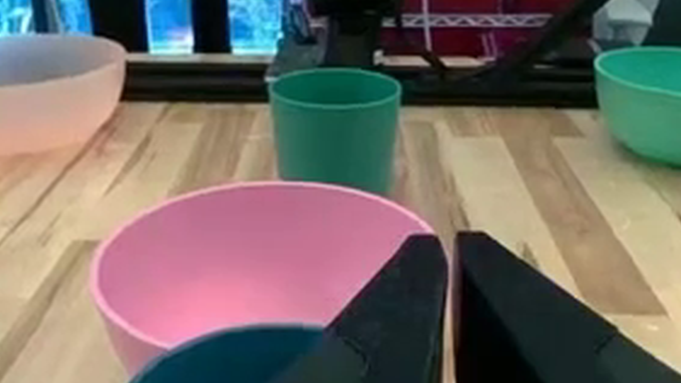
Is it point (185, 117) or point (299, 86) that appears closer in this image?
point (299, 86)

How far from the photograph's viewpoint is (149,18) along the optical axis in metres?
1.122

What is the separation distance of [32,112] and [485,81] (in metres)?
0.422

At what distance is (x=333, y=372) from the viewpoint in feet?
0.223

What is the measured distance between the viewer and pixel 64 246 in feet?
1.634

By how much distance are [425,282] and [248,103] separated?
0.695 metres

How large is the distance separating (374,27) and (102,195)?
12.03 inches

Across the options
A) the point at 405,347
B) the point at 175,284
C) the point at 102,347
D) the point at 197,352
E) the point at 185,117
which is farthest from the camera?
the point at 185,117

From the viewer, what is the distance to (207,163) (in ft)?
2.043

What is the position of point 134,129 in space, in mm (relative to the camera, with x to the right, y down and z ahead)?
(-180, -55, 692)

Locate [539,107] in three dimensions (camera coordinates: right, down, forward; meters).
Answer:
(0.198, -0.084, 0.771)

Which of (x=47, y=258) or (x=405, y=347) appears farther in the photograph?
(x=47, y=258)

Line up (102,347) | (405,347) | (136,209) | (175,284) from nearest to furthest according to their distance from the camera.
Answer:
(405,347) → (175,284) → (102,347) → (136,209)

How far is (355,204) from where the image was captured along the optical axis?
37.3 centimetres

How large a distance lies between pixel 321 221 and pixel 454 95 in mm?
424

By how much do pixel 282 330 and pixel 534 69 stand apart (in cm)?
63.7

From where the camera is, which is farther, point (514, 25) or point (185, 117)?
point (514, 25)

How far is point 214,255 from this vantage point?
38.1cm

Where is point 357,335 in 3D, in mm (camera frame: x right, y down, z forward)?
(2, 13, 75)

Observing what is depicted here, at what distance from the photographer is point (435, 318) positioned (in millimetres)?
78

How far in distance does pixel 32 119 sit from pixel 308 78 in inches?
9.88

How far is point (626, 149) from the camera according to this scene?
668mm

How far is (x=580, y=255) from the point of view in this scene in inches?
19.62
